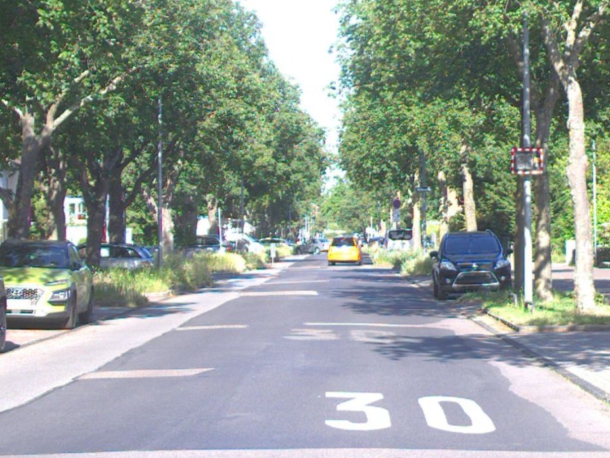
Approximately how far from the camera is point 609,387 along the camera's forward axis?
886 inches

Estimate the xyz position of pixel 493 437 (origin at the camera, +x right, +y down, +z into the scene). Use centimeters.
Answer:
(142, 156, 1692)

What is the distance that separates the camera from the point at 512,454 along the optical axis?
1555 centimetres

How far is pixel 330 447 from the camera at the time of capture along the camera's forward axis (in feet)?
51.8

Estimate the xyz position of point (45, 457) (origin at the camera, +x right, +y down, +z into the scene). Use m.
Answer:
(-1.77, 1.55, 15.48)

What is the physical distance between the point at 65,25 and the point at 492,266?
22.3 metres

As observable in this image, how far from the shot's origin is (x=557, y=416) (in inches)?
753

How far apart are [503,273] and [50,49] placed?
19.8m

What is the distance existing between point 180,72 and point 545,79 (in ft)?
62.0

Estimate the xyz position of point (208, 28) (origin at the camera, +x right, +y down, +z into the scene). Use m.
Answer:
(-2.30, -4.75, 53.80)

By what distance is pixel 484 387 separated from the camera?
22.6 metres

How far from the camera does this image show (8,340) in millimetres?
30766

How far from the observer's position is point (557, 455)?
617 inches

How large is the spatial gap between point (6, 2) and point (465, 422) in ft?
57.8

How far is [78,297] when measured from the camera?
39498 millimetres

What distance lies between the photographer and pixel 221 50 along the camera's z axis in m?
54.4
